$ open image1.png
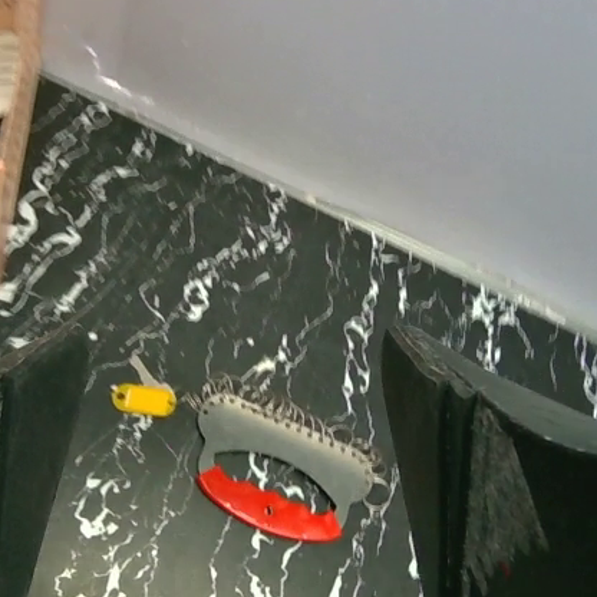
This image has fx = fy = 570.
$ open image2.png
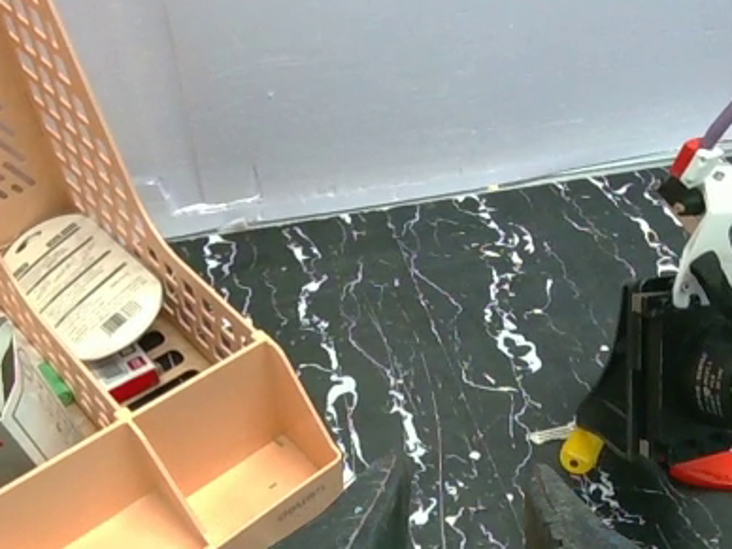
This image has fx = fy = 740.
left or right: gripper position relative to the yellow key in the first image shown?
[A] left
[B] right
[B]
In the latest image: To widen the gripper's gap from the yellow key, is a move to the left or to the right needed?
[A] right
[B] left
[B]
